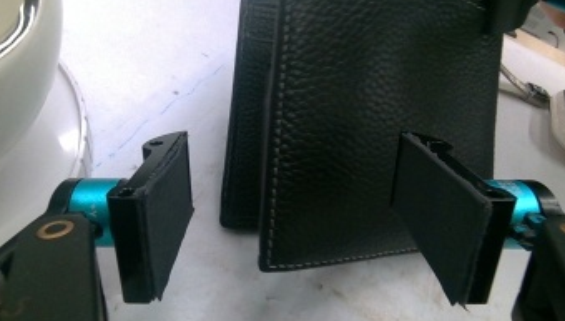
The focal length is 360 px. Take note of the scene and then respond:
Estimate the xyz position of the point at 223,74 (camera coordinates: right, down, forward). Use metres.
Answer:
(-0.032, -0.047, 0.192)

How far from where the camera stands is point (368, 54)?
11.6cm

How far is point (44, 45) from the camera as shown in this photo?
75mm

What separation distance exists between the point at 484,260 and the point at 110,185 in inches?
3.07

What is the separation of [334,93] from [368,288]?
0.074 metres

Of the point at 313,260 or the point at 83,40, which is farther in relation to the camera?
the point at 83,40

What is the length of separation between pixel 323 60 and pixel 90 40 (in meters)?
0.133

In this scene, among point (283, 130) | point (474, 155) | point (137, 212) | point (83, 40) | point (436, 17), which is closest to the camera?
point (137, 212)

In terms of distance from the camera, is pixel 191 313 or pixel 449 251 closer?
pixel 449 251

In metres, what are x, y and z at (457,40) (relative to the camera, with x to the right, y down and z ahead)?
(0.065, -0.045, 0.138)

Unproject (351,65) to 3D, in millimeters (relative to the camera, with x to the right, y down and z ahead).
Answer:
(21, -30, 114)

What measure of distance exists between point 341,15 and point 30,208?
11.0 centimetres

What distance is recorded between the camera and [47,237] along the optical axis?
0.062 metres

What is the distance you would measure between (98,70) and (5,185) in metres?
0.079

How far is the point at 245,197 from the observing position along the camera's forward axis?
0.137m

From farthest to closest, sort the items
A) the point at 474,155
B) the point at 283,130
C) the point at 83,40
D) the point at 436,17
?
the point at 83,40 → the point at 474,155 → the point at 436,17 → the point at 283,130

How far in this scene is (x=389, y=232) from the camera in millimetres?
119

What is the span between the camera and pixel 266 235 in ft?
0.354

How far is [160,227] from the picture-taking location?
7.7cm

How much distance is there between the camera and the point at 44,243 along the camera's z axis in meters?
0.060

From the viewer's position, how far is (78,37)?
0.176 meters

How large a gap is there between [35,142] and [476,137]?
16.5cm

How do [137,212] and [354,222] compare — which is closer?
[137,212]
